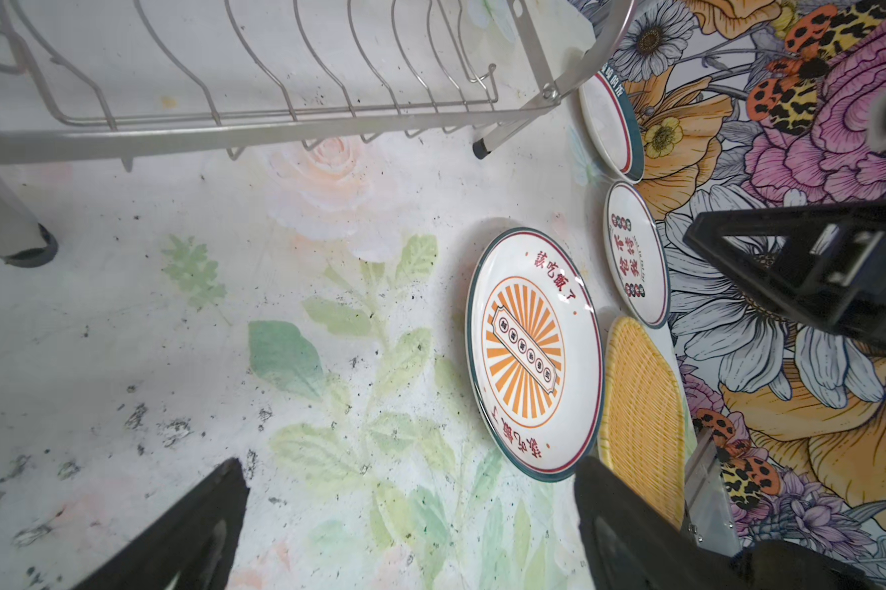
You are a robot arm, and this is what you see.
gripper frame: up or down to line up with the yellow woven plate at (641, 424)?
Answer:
down
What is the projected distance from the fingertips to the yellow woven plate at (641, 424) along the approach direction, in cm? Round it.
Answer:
22 centimeters
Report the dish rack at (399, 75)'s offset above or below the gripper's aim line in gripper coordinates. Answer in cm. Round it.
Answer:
up by 11 centimeters
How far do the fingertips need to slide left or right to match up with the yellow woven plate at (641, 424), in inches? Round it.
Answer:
right by 10 inches
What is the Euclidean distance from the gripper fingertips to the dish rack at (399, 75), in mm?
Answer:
280 millimeters
